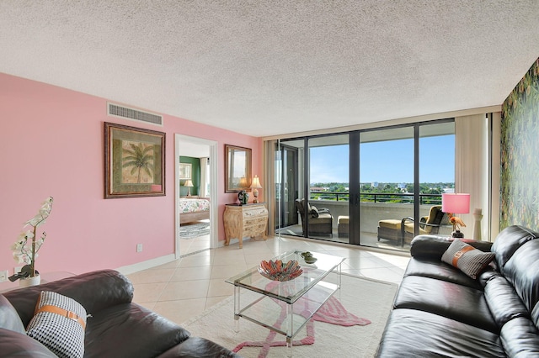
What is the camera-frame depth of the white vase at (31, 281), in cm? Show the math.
Opposite edges: (18, 284), (40, 279)
Actual span across the line of sight ≈ 16.6 cm
Apparent span = sqrt((40 - 18)^2 + (284 - 279)^2) = 23 px
Focal length ≈ 250 px
Distance from the camera = focal length * actual span / apparent span = 250 * 16.6 / 23 = 180.4 cm
